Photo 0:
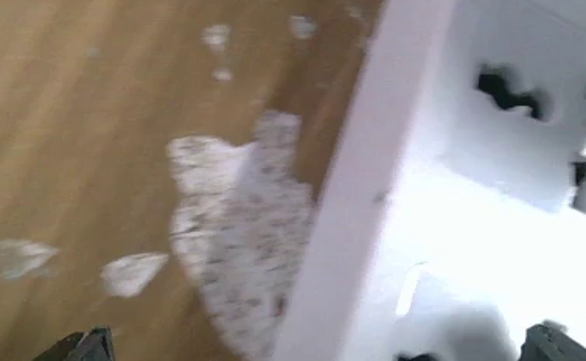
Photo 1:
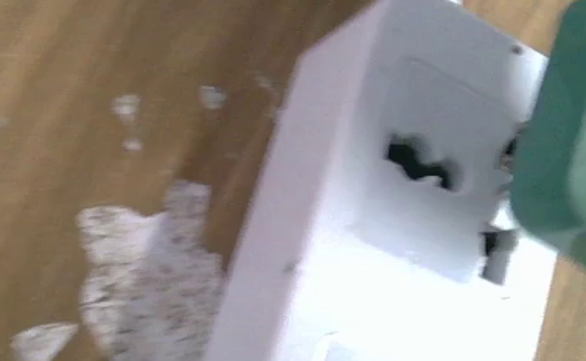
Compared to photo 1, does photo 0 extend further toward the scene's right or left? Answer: left
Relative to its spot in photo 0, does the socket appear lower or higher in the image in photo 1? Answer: lower
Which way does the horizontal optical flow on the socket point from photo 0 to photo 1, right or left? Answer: left
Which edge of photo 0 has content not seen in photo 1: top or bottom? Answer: bottom
